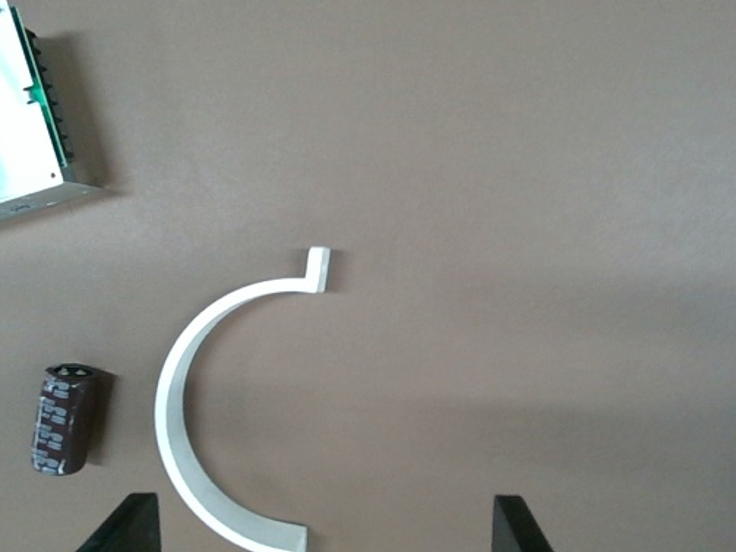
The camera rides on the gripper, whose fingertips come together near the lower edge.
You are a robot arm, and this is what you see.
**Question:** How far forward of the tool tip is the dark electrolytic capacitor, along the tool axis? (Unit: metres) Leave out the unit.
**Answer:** 0.164

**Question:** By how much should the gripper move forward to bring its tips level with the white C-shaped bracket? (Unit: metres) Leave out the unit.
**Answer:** 0.167

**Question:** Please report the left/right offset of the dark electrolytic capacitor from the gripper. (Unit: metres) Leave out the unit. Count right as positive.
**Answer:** -0.160

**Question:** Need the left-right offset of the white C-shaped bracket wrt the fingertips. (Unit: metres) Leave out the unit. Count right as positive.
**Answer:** -0.041

